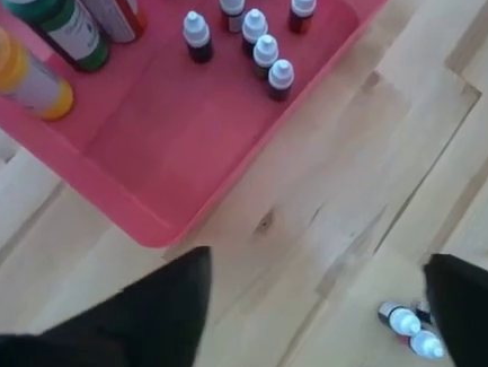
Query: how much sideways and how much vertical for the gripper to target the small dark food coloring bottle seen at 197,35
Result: 7 centimetres to the left and 8 centimetres up
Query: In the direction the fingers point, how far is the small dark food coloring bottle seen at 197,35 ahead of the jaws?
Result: 18 centimetres
